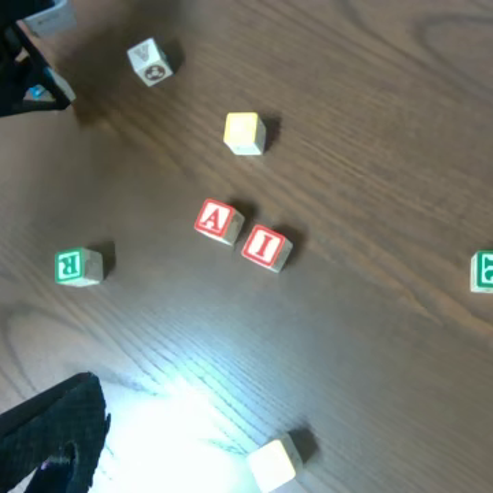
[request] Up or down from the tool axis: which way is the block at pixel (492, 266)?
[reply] down
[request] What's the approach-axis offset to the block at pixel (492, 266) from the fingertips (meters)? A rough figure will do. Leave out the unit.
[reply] 0.24
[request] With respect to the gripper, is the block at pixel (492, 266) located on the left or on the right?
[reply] right
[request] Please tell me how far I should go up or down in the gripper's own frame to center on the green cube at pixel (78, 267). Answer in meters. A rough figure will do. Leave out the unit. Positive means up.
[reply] -0.12
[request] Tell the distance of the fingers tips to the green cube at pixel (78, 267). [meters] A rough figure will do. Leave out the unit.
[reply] 0.39
